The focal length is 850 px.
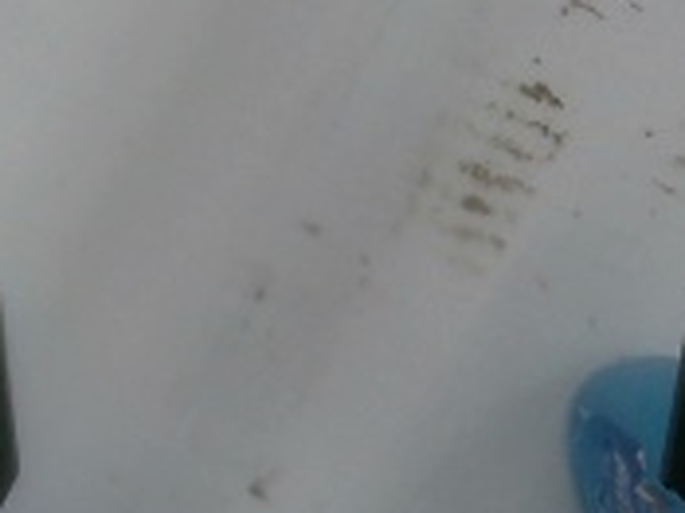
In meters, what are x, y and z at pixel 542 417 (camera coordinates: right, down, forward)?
(0.072, 0.059, 0.316)

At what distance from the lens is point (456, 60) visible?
1.048 ft

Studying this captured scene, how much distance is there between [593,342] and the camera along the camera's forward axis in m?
0.316

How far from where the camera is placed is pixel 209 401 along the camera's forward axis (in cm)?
32.4

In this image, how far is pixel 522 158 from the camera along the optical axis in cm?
31.8

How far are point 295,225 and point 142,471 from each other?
0.374 feet

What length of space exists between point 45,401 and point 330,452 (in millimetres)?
116

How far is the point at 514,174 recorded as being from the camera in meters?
0.318

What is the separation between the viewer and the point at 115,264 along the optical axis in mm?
327

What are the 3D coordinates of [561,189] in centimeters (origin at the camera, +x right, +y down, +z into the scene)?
(7.7, -2.3, 31.7)

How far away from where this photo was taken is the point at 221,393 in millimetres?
324

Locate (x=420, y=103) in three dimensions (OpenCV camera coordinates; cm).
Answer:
(2.8, -5.5, 32.0)

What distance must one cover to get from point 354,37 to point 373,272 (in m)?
0.087

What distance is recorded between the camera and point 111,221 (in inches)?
12.87

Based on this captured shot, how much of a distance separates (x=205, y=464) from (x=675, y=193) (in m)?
0.198

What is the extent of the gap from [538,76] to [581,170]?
0.037m

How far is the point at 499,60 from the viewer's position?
0.318 meters

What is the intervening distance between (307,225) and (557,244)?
3.58 inches
